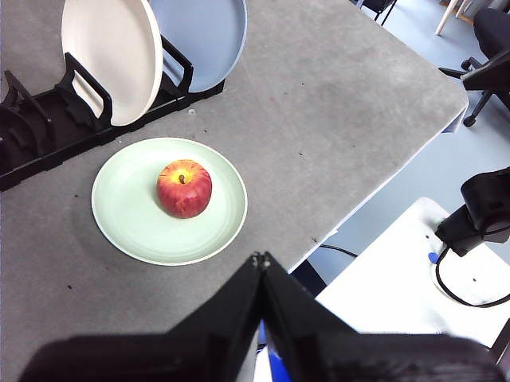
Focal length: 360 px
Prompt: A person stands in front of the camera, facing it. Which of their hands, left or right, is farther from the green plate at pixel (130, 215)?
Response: left

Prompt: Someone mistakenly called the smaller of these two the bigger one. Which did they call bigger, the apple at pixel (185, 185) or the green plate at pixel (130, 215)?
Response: the apple

